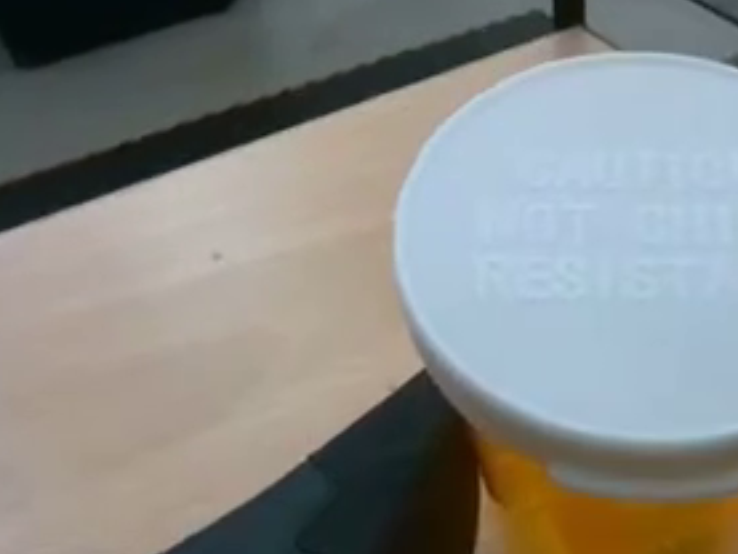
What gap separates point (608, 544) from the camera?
0.282ft

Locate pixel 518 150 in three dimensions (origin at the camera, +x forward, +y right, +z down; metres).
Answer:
(0.080, 0.014, -0.012)

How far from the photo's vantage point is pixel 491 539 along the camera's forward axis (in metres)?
0.133

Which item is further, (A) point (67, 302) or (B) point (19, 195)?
(B) point (19, 195)

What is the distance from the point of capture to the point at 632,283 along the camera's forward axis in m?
0.070

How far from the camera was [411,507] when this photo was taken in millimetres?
73

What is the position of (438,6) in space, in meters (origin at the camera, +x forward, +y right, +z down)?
(2.290, 0.187, -0.722)

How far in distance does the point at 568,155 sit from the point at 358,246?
113 mm

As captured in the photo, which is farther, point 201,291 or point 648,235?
point 201,291

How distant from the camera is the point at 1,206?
75.30 inches

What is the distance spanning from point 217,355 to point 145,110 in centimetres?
202.7

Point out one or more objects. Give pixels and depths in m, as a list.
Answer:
- orange bottle [632,331]: 0.067 m

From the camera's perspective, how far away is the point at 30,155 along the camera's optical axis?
6.711ft

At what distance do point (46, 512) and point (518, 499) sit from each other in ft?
0.322

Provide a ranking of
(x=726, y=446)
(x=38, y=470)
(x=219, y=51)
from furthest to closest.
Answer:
(x=219, y=51), (x=38, y=470), (x=726, y=446)

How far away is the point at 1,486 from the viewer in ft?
0.535

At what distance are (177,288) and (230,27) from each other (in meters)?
2.283

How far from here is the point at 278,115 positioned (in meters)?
2.001
